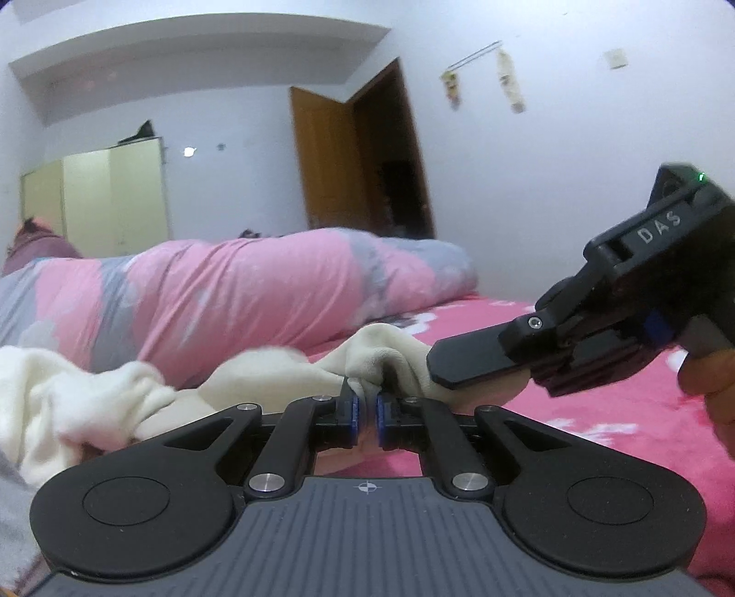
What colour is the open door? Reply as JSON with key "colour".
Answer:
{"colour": "brown"}
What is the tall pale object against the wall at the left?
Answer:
A wardrobe or cupboard
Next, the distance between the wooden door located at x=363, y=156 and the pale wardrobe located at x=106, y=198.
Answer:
Close to 2.13 metres.
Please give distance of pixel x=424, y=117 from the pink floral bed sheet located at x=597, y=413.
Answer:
Somewhere around 2.22 metres.
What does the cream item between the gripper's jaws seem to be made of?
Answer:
It seems to be made of soft fabric.
